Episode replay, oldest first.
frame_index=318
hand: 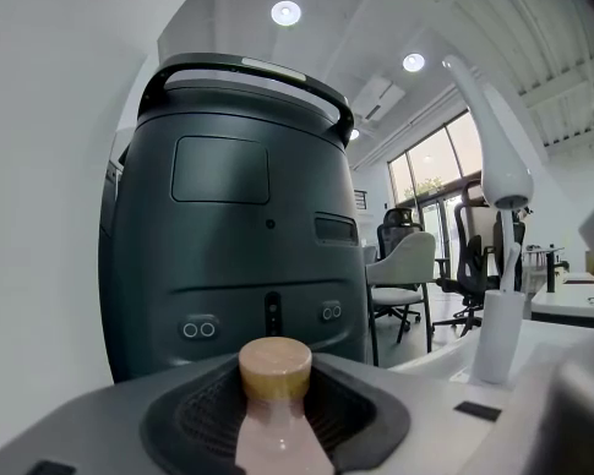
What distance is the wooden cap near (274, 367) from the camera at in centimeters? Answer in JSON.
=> {"answer_cm": 7.1}
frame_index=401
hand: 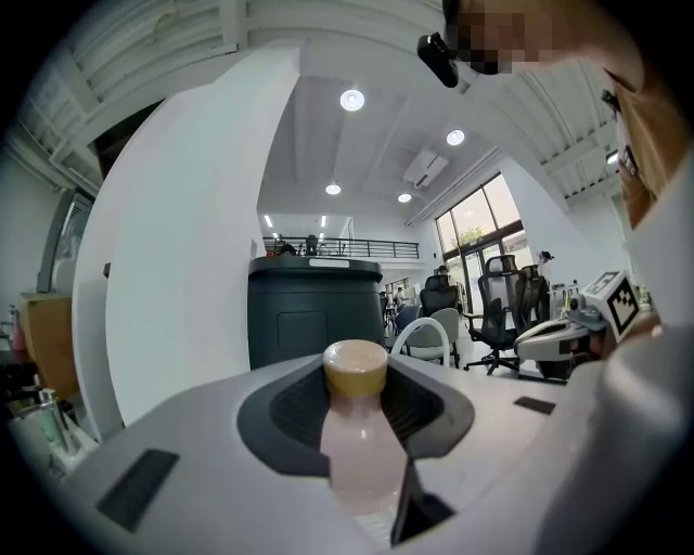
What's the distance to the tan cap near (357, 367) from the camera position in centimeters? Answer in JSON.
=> {"answer_cm": 7.8}
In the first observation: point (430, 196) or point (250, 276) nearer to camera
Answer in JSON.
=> {"answer": "point (250, 276)"}
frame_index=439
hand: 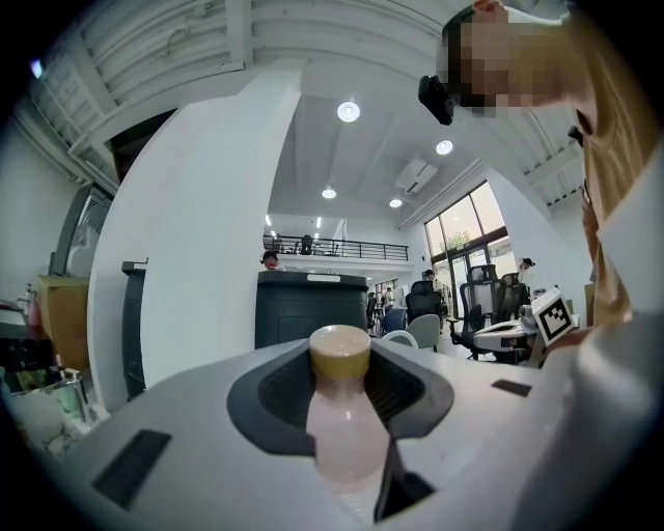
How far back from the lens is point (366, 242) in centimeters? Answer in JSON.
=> {"answer_cm": 596.7}
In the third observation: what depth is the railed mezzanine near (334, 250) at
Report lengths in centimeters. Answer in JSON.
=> {"answer_cm": 576.5}
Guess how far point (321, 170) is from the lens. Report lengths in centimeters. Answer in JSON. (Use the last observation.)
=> {"answer_cm": 451.5}
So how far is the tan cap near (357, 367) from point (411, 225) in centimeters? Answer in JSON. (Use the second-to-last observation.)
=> {"answer_cm": 702.0}
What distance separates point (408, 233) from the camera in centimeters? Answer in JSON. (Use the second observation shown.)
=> {"answer_cm": 634.6}
